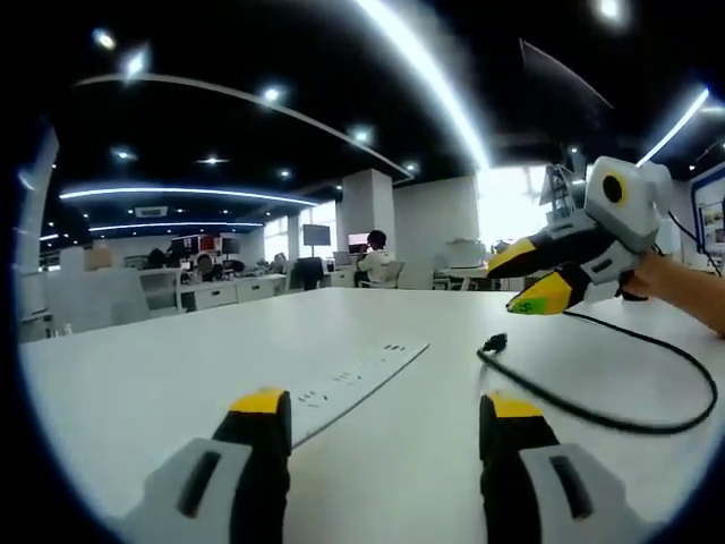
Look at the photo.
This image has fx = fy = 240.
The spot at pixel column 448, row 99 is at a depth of 6 ft.
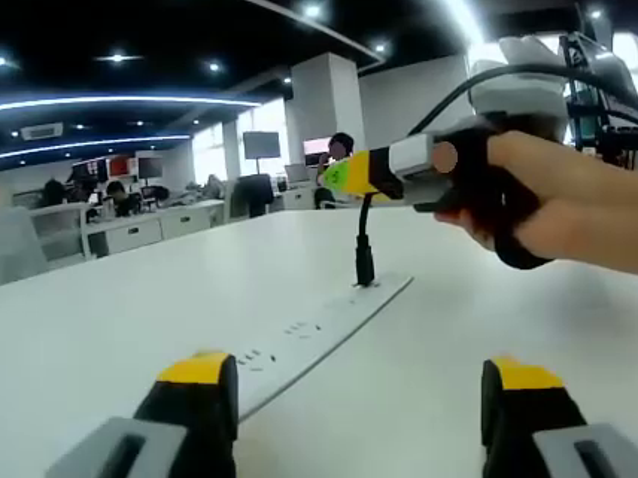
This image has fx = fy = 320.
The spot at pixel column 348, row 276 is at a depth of 1 ft.
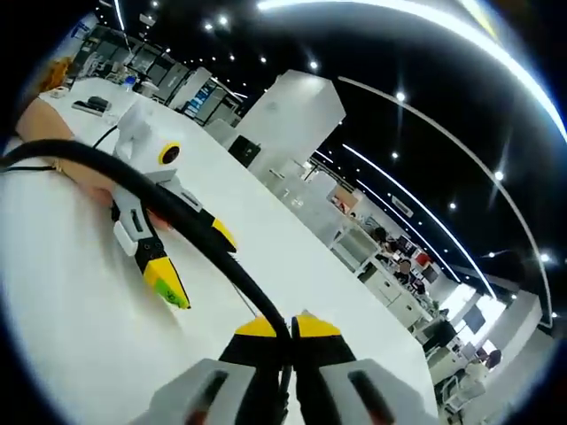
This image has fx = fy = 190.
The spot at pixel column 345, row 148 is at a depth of 15 ft.
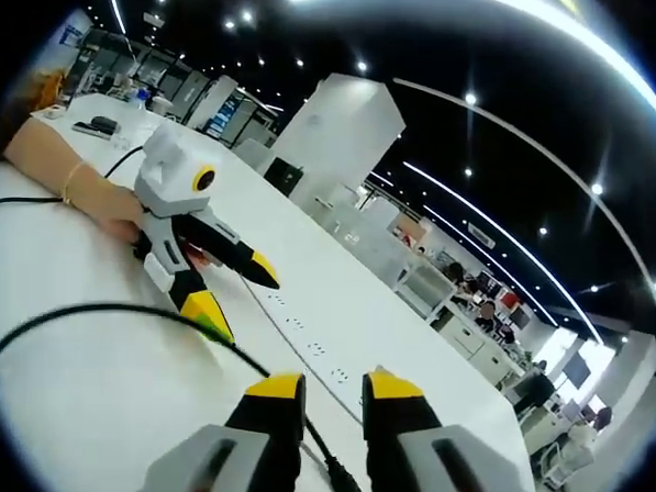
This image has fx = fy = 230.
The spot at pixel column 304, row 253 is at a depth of 2 ft.
